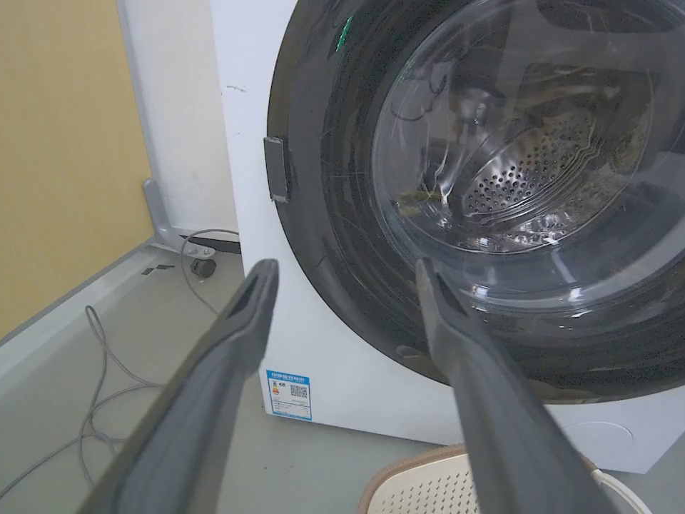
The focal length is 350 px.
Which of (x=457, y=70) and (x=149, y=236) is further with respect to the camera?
(x=149, y=236)

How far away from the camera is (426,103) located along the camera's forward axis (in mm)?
332

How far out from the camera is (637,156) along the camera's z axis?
319 mm

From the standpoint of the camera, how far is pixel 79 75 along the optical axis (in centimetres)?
74.9

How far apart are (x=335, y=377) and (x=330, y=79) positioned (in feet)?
1.290

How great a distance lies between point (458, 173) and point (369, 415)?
386 millimetres

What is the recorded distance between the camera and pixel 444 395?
488 millimetres

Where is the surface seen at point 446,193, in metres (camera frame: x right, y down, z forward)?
(0.115, -0.071, 0.386)

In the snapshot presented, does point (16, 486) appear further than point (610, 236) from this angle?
Yes

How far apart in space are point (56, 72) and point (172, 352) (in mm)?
631

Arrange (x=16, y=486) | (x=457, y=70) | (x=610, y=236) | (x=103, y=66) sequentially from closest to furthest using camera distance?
(x=457, y=70) → (x=610, y=236) → (x=16, y=486) → (x=103, y=66)

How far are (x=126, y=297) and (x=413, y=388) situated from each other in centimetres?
81.4

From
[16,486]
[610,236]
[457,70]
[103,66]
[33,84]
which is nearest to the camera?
[457,70]

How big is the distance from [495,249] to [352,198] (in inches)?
7.16

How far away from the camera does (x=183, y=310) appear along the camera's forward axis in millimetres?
892

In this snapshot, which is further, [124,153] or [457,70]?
[124,153]

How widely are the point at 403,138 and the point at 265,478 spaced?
53.4 cm

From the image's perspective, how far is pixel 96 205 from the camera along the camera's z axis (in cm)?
85.6

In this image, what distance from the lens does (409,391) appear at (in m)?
0.497

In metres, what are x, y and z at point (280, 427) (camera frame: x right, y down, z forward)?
(-0.109, 0.296, 0.615)

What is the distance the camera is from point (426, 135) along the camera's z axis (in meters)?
0.353

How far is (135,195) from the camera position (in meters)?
0.968

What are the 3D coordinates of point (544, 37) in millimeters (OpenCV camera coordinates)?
(170, -185, 278)
